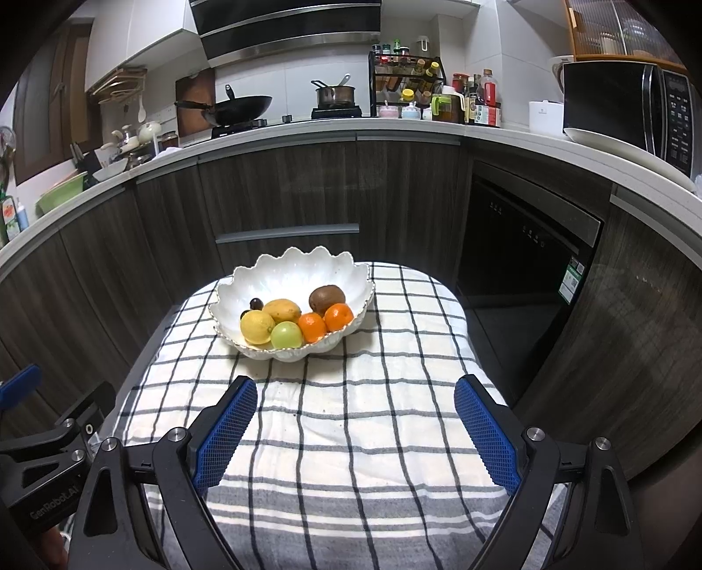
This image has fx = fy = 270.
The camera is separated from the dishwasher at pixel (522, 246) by 56.8 cm.
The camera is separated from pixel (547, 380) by 46.5 cm.
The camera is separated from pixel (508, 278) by 65.7 cm.
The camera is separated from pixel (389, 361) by 39.8 cm.
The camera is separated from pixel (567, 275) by 40.1 cm.
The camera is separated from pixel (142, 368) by 91.3 cm.
